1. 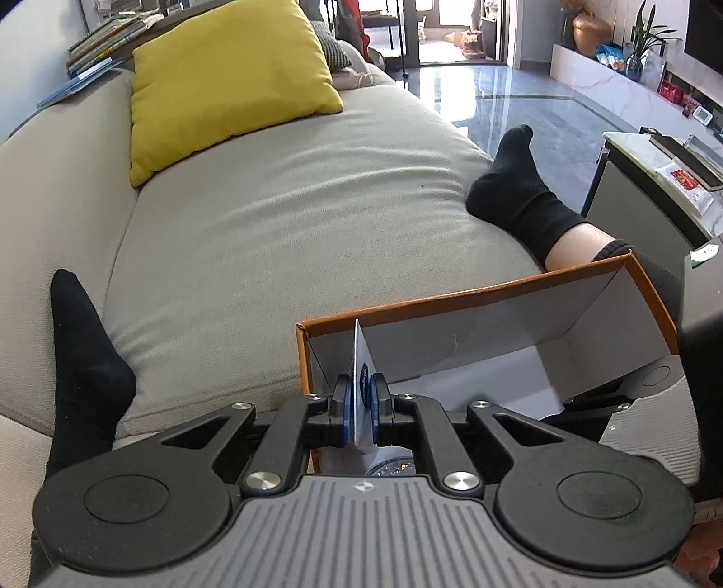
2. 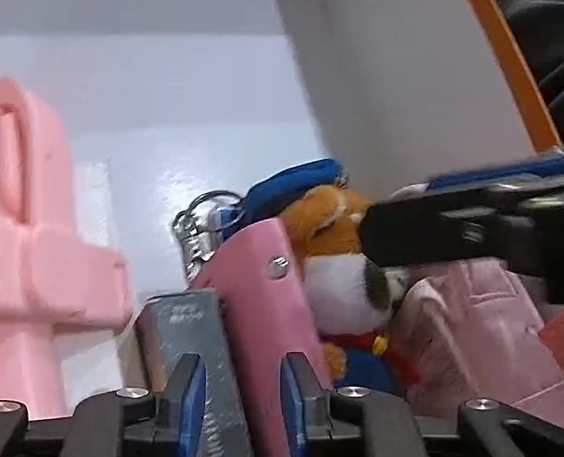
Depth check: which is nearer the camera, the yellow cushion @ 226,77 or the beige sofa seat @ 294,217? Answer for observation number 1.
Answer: The beige sofa seat.
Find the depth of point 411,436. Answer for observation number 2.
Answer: 8.8 cm.
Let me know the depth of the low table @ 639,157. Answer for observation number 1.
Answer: 48.8 cm.
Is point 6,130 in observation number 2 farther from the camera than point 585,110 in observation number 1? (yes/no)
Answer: No.
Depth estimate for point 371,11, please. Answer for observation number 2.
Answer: 29.6 cm.
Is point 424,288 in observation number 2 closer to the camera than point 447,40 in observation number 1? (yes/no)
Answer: Yes.
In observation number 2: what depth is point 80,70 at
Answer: 25.4 cm.
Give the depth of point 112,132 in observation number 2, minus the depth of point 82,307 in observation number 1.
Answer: -4.4 cm.
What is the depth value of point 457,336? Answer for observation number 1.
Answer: 19.3 cm.
